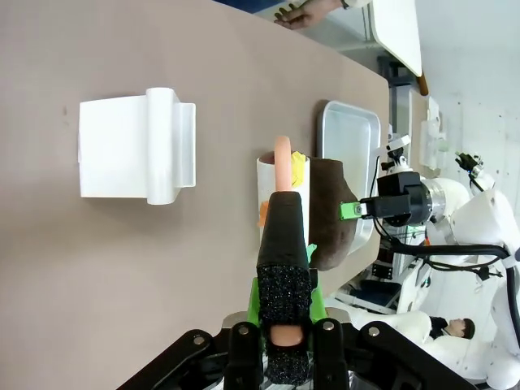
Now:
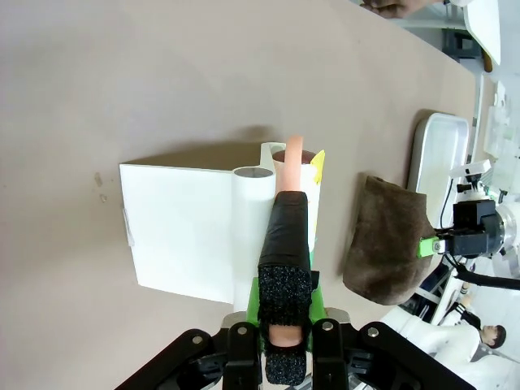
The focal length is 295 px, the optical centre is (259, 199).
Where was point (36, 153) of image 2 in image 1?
[28, 88]
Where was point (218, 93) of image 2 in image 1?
[145, 66]
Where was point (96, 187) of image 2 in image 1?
[62, 115]
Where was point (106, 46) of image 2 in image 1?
[80, 31]
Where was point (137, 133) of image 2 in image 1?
[92, 85]
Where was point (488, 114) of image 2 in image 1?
[421, 128]
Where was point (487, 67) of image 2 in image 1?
[423, 90]
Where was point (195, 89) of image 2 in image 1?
[131, 62]
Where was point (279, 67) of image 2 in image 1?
[189, 54]
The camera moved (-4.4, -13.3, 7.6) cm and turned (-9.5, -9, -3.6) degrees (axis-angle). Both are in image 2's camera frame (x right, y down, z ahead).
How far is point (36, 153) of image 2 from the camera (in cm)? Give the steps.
Same point in image 1: (28, 88)
Lens distortion: too large to triangulate
Depth by eye ~ 15.4 cm
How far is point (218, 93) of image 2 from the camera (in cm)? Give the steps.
Same point in image 1: (145, 66)
Lens distortion: too large to triangulate
Depth by eye ~ 22.2 cm
